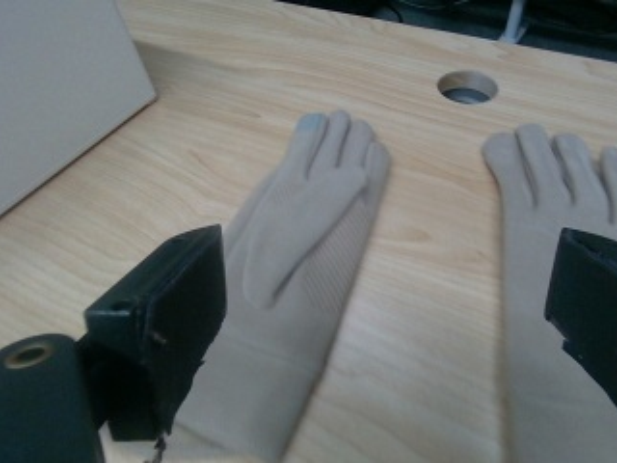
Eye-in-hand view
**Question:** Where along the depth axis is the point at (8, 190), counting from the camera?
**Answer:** Approximately 29.6 cm

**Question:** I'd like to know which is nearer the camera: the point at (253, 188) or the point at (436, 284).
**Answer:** The point at (436, 284)

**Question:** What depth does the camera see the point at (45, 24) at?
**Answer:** Approximately 28.0 cm

